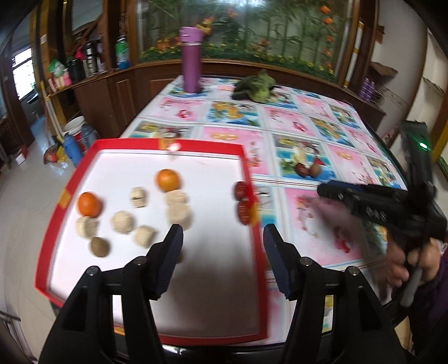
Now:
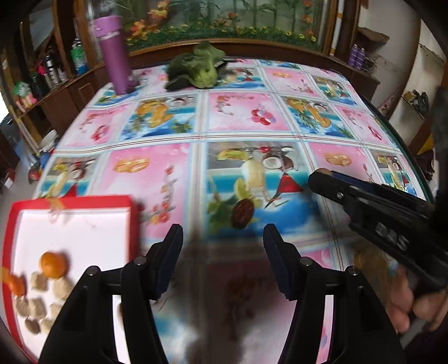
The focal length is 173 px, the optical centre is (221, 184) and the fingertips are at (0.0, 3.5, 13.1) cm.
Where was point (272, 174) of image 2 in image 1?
[309, 155]
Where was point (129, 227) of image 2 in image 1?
[242, 165]
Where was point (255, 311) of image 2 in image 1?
[313, 215]
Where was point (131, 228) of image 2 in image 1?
[244, 165]
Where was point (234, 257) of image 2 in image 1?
[297, 186]
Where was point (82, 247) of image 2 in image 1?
[195, 176]
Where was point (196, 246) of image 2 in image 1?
[276, 179]
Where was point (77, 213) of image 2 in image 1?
[186, 155]
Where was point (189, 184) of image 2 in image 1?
[267, 151]
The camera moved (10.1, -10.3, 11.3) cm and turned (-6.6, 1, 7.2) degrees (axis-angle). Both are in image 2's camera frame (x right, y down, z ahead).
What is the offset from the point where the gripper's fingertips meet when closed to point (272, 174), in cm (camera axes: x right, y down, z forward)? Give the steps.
Same point in image 1: (309, 155)
Lens distortion: too large to triangulate
Estimated depth: about 18.9 cm
Right of the camera: about 5.8 cm
Down from the camera: about -1.1 cm
Offset = (right, down, depth) - fingertips = (5.8, -1.1, 18.9) - (0.0, 3.5, 13.1) = (5.8, -4.6, 5.8) cm
Would the fingertips close on that exact spot? no
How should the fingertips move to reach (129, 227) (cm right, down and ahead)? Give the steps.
Same point in image 1: (242, 165)
Lens distortion: too large to triangulate
Estimated depth: about 12.5 cm
Right of the camera: about -7.7 cm
Down from the camera: about 3.6 cm
Offset = (right, down, depth) - fingertips = (-7.7, 3.6, 12.5) - (0.0, 3.5, 13.1) = (-7.7, 0.1, -0.6) cm
Would the fingertips close on that exact spot? no
